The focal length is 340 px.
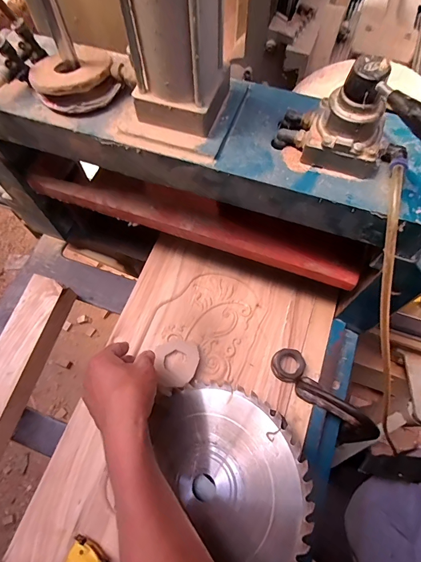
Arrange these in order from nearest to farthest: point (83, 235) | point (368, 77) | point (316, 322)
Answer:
point (368, 77) < point (316, 322) < point (83, 235)

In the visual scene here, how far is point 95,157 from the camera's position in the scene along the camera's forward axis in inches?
14.78

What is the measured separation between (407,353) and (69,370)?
1215 millimetres

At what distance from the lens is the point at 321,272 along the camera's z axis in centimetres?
44.0

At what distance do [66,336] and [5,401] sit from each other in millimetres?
1009

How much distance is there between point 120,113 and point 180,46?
10.7 centimetres

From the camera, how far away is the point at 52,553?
0.414m

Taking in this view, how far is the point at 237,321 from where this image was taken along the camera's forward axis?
529 mm

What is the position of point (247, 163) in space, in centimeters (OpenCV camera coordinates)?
(3.5, -11.2, 32.9)

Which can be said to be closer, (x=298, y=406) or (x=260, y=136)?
(x=260, y=136)

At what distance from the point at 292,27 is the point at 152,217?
350 millimetres

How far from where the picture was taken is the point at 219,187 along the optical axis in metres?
0.346

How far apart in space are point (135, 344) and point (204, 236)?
0.197 meters

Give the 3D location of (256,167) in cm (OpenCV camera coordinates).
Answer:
(4.4, -10.7, 32.7)

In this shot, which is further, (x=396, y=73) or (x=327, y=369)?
(x=327, y=369)

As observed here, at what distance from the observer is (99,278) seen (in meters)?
0.615

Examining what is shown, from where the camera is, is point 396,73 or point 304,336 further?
point 304,336

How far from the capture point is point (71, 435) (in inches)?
18.40

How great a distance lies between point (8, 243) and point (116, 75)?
1.568 metres

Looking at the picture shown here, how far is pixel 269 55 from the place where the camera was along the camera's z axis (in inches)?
22.00

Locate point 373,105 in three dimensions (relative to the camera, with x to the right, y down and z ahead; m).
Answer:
(0.129, -0.139, 0.276)

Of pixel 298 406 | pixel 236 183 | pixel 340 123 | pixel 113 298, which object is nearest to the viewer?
pixel 340 123

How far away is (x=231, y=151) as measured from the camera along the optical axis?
336mm
